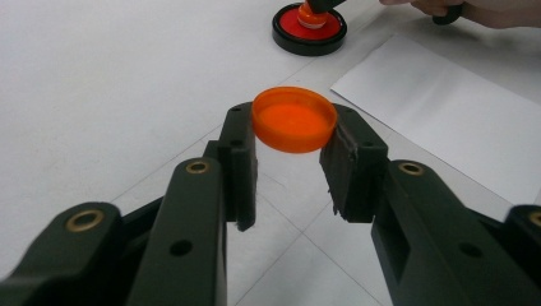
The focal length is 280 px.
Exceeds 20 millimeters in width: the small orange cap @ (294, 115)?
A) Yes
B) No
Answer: A)
